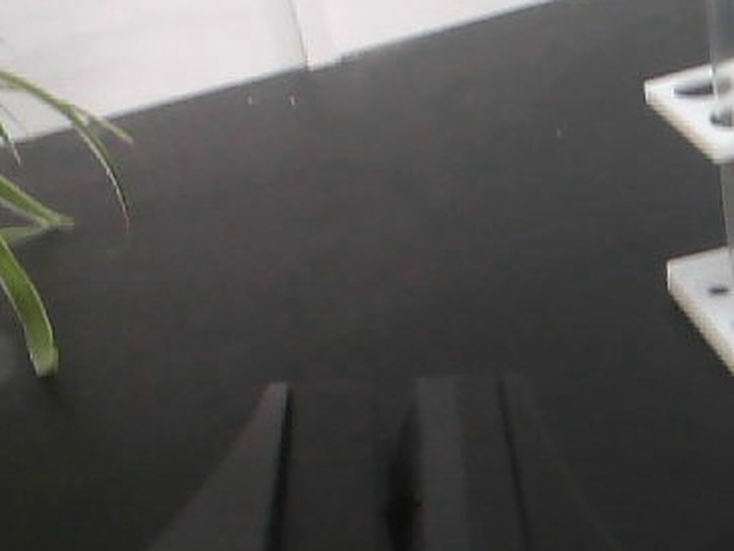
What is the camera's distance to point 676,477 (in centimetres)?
33.2

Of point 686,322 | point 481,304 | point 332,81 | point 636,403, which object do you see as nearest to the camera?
point 636,403

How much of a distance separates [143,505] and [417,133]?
0.337 meters

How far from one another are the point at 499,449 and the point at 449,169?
48.9 centimetres

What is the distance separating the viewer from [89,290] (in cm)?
54.5

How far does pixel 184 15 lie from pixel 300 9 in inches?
3.74

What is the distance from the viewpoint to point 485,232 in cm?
50.5

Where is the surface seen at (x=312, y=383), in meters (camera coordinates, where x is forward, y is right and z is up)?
(0.423, -0.023, -0.045)

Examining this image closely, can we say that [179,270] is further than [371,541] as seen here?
Yes

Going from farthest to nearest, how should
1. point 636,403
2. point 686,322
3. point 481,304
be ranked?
point 481,304 → point 686,322 → point 636,403

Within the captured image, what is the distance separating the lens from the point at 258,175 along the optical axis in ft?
2.089

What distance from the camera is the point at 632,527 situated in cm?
31.8

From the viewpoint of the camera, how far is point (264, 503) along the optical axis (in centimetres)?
9.1

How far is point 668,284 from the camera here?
427mm

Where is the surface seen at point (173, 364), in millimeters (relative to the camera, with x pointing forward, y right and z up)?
(460, -88, -41)

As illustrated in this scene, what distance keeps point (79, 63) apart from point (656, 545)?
2.101 feet

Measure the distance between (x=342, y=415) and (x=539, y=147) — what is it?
49.5 cm

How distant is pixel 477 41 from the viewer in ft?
2.580

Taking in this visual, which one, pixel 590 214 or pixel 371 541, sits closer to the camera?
pixel 371 541

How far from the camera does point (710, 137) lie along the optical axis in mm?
346

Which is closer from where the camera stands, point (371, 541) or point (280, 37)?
point (371, 541)

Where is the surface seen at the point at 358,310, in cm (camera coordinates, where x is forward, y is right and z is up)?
(46.5, -0.4, -1.7)

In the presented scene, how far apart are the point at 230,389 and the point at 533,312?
0.136 m
